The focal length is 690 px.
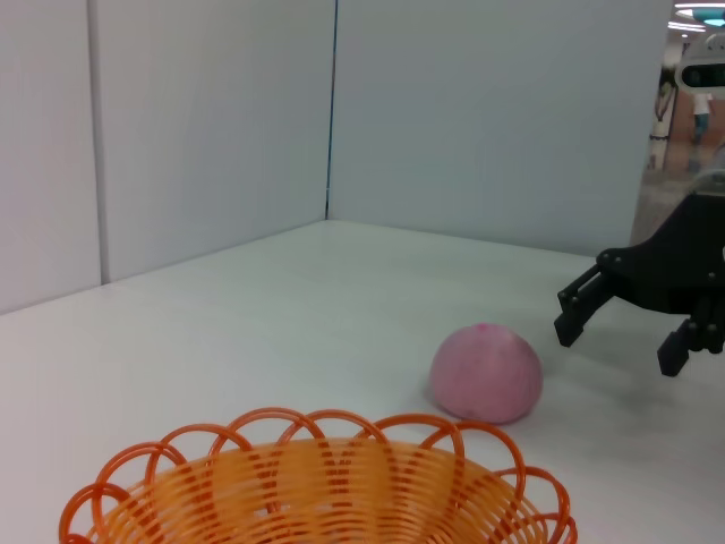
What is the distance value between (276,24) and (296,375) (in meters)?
0.424

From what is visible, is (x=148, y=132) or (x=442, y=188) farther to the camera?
(x=442, y=188)

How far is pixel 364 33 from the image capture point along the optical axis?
785 mm

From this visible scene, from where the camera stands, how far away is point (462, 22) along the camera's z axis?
742 mm

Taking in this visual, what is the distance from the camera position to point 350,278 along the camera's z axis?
2.040 ft

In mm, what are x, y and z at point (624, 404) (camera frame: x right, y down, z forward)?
(158, 76, 407)

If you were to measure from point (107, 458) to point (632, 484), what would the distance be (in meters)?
0.243

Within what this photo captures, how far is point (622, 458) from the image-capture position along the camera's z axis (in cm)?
34.7

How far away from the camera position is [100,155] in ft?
1.756

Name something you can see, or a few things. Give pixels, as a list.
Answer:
- orange wire-loop basket (317, 486)

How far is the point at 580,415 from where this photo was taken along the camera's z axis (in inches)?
15.36

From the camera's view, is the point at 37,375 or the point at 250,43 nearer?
the point at 37,375

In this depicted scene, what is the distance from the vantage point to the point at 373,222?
839 millimetres

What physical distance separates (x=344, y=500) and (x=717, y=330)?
21.2 cm

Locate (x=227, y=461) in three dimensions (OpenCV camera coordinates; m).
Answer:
(-0.050, 0.073, 0.269)

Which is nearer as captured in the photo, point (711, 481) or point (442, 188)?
point (711, 481)

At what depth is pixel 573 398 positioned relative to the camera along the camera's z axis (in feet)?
1.343

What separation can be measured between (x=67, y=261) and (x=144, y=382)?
17.8 centimetres
